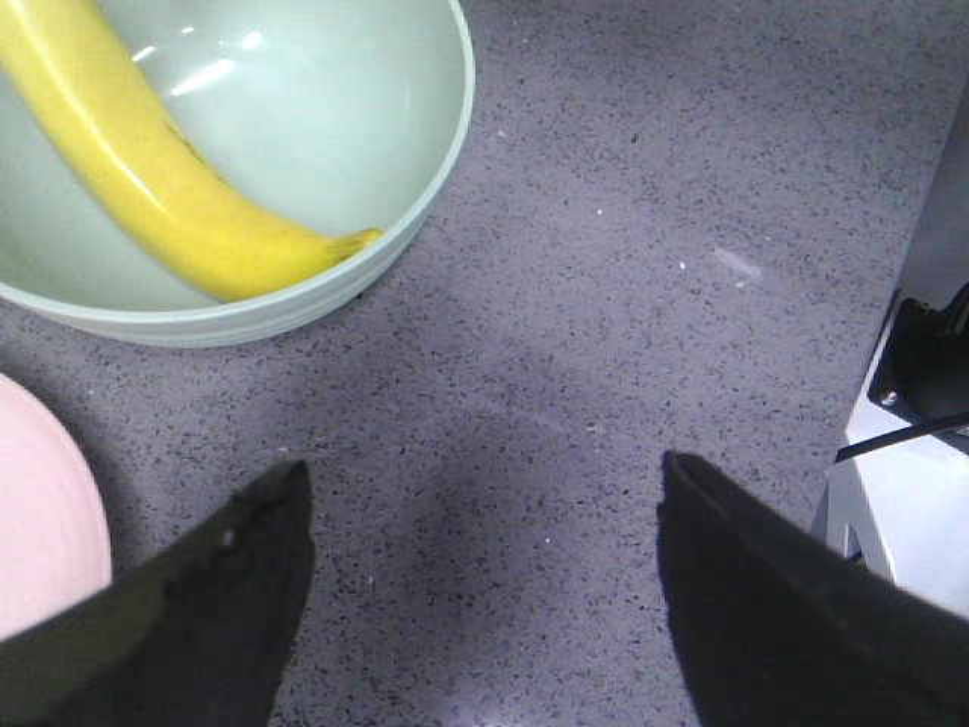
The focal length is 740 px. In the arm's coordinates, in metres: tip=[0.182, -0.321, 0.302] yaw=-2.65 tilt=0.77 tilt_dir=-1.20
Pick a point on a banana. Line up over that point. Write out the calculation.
Banana: at (71, 68)
Spot straight below the gripper: (410, 608)
Error right in the picture ≈ -0.129 m
Error up in the picture ≈ 0.166 m
Picture right, in the arm's axes = (cos(yaw), sin(yaw)) = (cos(-2.65), sin(-2.65)) = (-0.882, -0.472)
Picture up, in the arm's axes = (-sin(yaw), cos(yaw)) = (0.472, -0.882)
Move = error right × picture right + error up × picture up = -0.129 × (-0.882, -0.472) + 0.166 × (0.472, -0.882) = (0.192, -0.086) m
Goal = tip + move = (0.182, -0.321) + (0.192, -0.086) = (0.374, -0.407) m
Length of the move = √(0.192² + (-0.086)²) = 0.210 m
Lined up already (within 0.02 m)? 0.210 ≥ 0.02, so no
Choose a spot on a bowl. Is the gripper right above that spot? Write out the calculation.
Bowl: at (327, 106)
Spot straight below the gripper: (410, 608)
Error right in the picture ≈ -0.050 m
Error up in the picture ≈ 0.209 m
Picture right, in the arm's axes = (cos(yaw), sin(yaw)) = (cos(-2.65), sin(-2.65)) = (-0.882, -0.472)
Picture up, in the arm's axes = (-sin(yaw), cos(yaw)) = (0.472, -0.882)
Move = error right × picture right + error up × picture up = -0.050 × (-0.882, -0.472) + 0.209 × (0.472, -0.882) = (0.143, -0.161) m
Goal = tip + move = (0.182, -0.321) + (0.143, -0.161) = (0.325, -0.482) m
Length of the move = √(0.143² + (-0.161)²) = 0.215 m
Lined up (within 0.02 m)? 0.215 ≥ 0.02, so no
